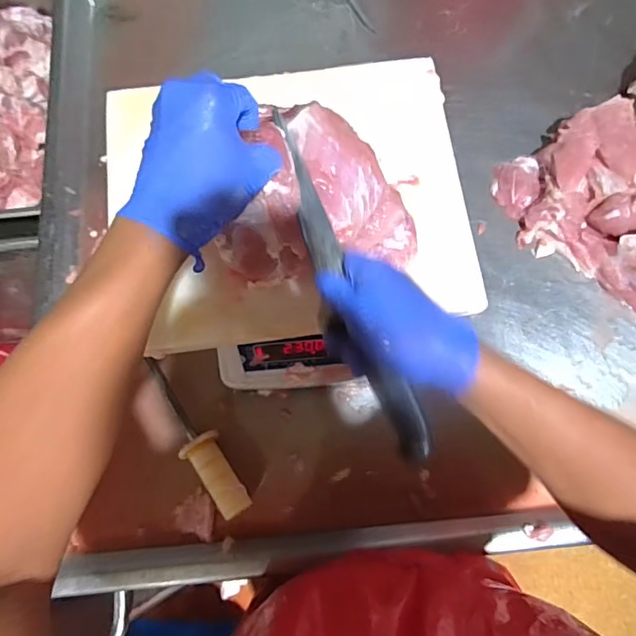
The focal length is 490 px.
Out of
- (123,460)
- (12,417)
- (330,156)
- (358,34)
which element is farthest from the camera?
(358,34)

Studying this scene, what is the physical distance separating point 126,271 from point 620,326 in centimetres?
63.6

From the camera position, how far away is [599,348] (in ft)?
2.093

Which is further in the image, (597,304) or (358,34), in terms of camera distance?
(358,34)

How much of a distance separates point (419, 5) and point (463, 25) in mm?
111

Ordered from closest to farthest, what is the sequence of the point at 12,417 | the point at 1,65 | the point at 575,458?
the point at 12,417, the point at 575,458, the point at 1,65

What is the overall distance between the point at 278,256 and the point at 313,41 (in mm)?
548

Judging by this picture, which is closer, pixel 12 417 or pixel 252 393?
pixel 12 417

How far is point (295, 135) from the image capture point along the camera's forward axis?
418 millimetres

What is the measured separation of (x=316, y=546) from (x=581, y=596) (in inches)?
42.79

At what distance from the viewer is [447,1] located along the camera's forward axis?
3.609ft

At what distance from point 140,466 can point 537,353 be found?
53.7 centimetres

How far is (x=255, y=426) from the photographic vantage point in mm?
631

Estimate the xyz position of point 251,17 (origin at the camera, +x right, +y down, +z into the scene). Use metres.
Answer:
(-0.107, -0.491, 0.847)

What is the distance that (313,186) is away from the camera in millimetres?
408

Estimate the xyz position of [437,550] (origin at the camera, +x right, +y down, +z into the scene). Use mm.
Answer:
(141, 275, 552)

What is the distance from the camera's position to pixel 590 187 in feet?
2.148

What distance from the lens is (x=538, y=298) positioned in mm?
661

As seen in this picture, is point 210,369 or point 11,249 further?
point 11,249

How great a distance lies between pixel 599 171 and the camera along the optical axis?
0.665 metres

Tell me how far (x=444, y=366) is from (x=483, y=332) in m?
0.361

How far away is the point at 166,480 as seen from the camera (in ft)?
2.019

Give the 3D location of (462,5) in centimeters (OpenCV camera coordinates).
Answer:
(31.8, -67.8, 108.9)
